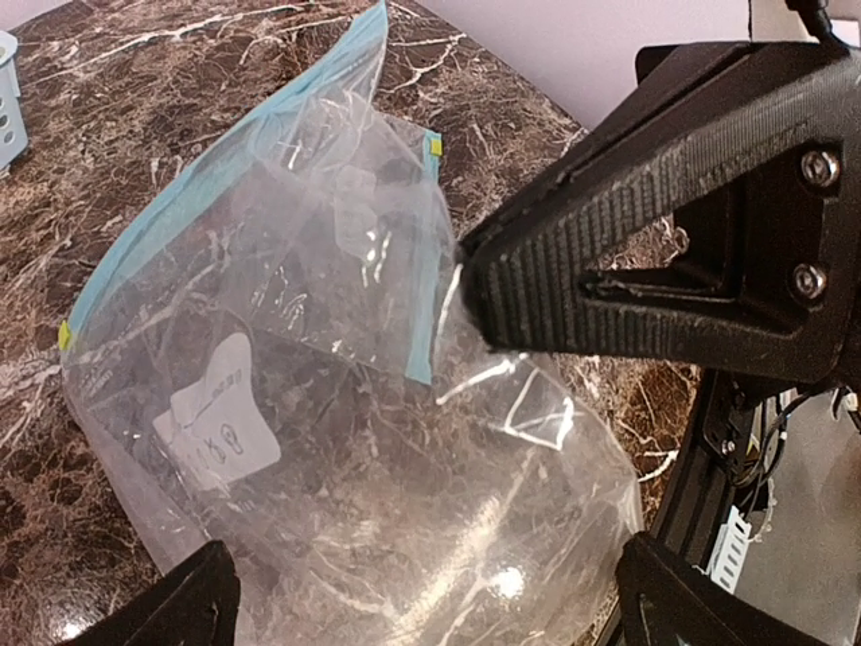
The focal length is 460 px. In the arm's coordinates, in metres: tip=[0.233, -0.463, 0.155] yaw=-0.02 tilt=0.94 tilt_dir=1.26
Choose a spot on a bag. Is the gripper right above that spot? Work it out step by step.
Bag: at (288, 393)
Where the gripper would land: (326, 552)
Gap right in the picture ≈ -0.025 m
Gap up in the picture ≈ 0.082 m
Picture right, in the arm's axes = (cos(yaw), sin(yaw)) = (cos(-0.02), sin(-0.02)) = (1.000, -0.020)
Picture up, in the arm's axes = (-sin(yaw), cos(yaw)) = (0.020, 1.000)
Move = gap right · picture right + gap up · picture up = -0.025 · (1.000, -0.020) + 0.082 · (0.020, 1.000) = (-0.023, 0.083) m
New position = tip + move = (0.233, -0.463) + (-0.023, 0.083) = (0.210, -0.380) m
Distance to move = √((-0.023)² + 0.083²) = 0.086 m
Lined up (within 0.02 m)? 0.086 ≥ 0.02, so no
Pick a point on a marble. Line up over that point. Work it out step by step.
Marble: at (132, 84)
Where the gripper would land: (326, 552)
Gap right in the picture ≈ -0.190 m
Gap up in the picture ≈ 0.301 m
Picture right, in the arm's axes = (cos(yaw), sin(yaw)) = (cos(-0.02), sin(-0.02)) = (1.000, -0.020)
Picture up, in the arm's axes = (-sin(yaw), cos(yaw)) = (0.020, 1.000)
Move = gap right · picture right + gap up · picture up = -0.190 · (1.000, -0.020) + 0.301 · (0.020, 1.000) = (-0.184, 0.305) m
New position = tip + move = (0.233, -0.463) + (-0.184, 0.305) = (0.049, -0.158) m
Distance to move = √((-0.184)² + 0.305²) = 0.356 m
Lined up before moving (within 0.02 m)? 0.356 ≥ 0.02, so no
